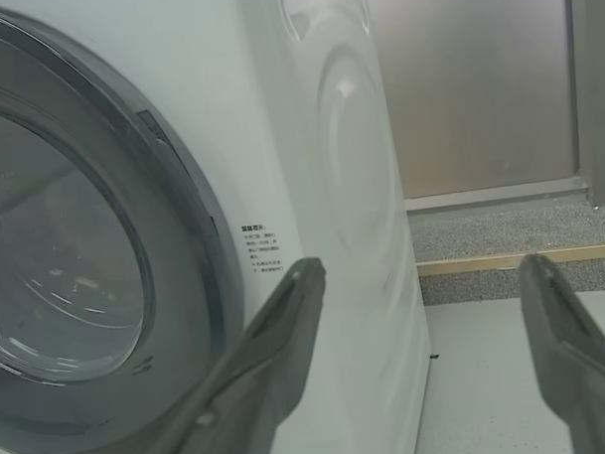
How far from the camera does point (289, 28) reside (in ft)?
1.530

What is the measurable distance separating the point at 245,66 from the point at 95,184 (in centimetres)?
18.6

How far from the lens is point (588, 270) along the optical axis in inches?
39.70

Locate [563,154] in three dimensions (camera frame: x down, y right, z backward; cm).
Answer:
(-20.0, 71.5, -123.3)

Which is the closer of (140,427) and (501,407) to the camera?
(140,427)

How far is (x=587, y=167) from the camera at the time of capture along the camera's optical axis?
116.8 cm

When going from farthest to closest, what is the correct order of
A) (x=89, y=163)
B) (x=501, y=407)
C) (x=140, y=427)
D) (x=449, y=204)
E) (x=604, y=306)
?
(x=449, y=204) > (x=604, y=306) > (x=501, y=407) > (x=140, y=427) > (x=89, y=163)

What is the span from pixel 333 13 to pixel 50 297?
464 millimetres

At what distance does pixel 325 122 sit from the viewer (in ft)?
1.734

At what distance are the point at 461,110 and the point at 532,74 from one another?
0.702ft

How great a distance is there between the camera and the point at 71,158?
49.2 cm

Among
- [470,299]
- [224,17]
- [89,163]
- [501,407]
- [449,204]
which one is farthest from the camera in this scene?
[449,204]

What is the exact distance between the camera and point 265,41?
1.387 feet

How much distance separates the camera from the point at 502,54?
1.182m

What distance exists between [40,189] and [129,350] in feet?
0.614

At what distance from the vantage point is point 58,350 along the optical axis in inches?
25.31

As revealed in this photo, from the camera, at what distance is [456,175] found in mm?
1351

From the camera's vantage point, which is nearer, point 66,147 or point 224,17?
point 224,17

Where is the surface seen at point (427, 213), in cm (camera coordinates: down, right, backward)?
(-3.8, 35.1, -136.5)

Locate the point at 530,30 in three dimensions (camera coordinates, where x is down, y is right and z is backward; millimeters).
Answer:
(-507, 574, -1136)

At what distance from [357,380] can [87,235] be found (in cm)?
32.1

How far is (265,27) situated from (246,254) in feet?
0.664

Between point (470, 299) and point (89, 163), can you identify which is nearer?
point (89, 163)
